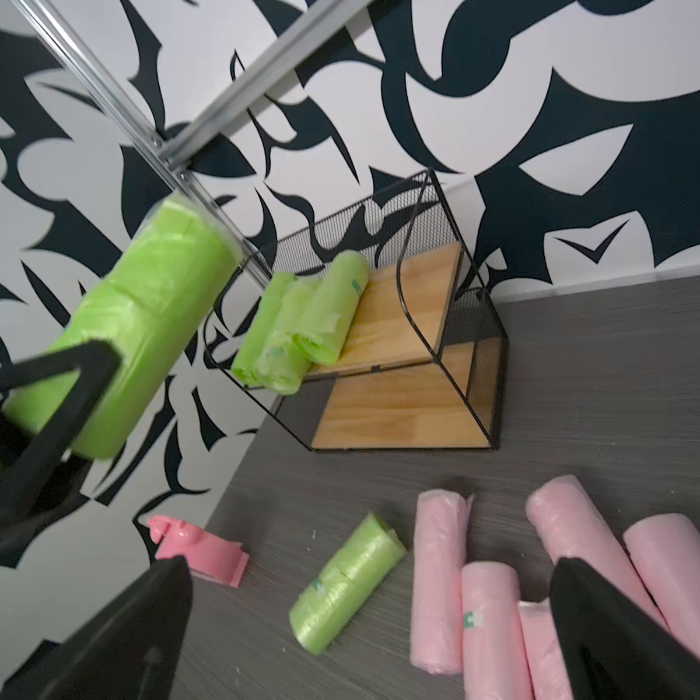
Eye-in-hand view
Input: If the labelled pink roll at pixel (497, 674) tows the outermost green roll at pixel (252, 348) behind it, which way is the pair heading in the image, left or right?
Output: Right.
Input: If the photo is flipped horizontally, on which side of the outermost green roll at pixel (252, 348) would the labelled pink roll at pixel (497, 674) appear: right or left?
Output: Left.
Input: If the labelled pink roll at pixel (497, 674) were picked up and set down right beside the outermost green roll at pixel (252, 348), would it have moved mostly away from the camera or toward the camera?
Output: Away from the camera.
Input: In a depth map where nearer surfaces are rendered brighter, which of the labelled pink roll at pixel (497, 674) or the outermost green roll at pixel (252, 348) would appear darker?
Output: The outermost green roll.
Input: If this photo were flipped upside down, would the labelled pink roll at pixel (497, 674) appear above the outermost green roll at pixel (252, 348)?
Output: Yes.
